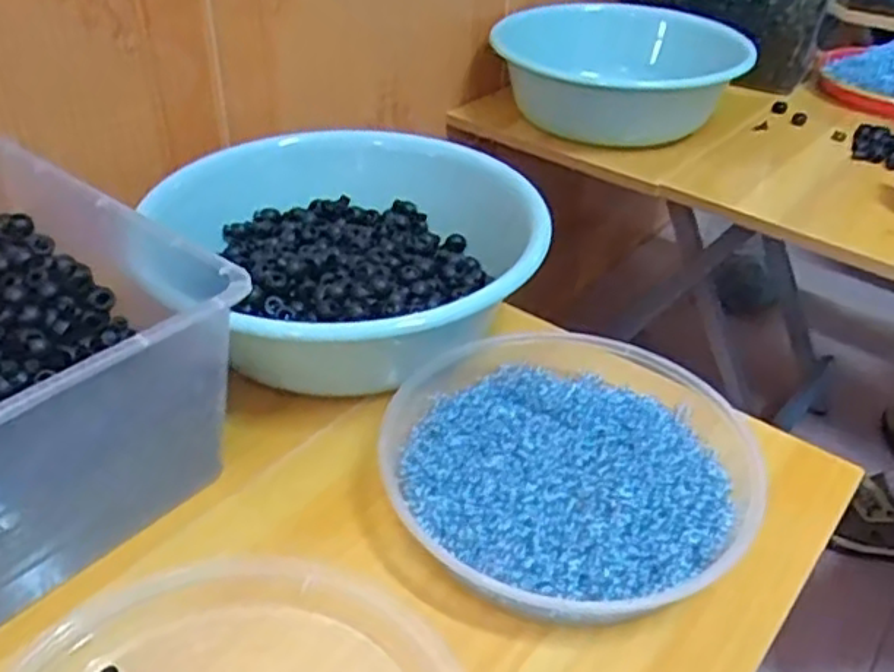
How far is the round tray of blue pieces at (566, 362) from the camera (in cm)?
51.7
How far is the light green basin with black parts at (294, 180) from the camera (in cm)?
63.0
